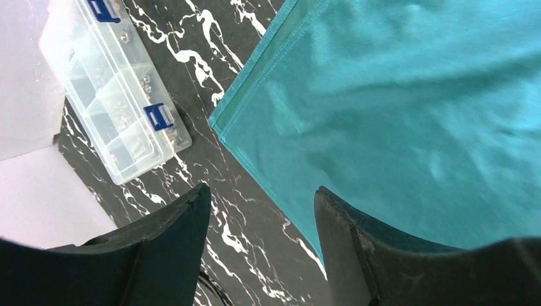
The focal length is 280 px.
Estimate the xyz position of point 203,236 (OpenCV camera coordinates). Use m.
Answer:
(-0.030, 0.039, 0.133)

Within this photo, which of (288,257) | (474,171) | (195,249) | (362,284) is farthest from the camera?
(288,257)

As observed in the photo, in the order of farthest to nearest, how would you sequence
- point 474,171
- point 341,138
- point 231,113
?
point 231,113 → point 341,138 → point 474,171

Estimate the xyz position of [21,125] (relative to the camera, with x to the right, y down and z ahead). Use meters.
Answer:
(-0.398, -0.050, 0.443)

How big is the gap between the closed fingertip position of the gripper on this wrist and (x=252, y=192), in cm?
14.3

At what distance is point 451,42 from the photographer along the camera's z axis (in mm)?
157

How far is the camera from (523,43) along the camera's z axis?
0.142m

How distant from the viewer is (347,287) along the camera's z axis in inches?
3.54

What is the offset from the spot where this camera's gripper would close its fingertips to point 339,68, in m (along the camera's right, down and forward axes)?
(0.055, -0.080, 0.047)

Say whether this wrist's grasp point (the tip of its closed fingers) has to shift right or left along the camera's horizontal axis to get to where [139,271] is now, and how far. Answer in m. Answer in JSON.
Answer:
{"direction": "left", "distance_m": 0.028}

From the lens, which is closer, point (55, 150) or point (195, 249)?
point (195, 249)

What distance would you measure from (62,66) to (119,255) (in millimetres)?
366

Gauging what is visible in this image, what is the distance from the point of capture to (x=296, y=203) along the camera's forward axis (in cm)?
26.4

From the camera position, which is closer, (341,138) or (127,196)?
(341,138)

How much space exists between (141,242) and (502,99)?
193mm

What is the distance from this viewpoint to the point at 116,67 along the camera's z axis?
273 millimetres

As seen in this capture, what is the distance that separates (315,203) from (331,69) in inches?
4.18

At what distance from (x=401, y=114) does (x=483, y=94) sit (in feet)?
0.147

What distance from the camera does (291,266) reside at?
300 millimetres

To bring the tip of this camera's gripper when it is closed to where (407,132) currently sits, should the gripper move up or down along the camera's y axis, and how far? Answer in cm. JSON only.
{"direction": "up", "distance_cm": 3.4}

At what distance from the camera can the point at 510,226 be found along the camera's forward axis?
0.175m

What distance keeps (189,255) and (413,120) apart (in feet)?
0.529

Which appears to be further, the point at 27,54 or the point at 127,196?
the point at 127,196

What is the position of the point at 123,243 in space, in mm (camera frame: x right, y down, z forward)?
(-36, 22, 69)

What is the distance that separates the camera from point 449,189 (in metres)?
0.186

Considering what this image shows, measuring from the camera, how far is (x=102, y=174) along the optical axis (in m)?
0.472
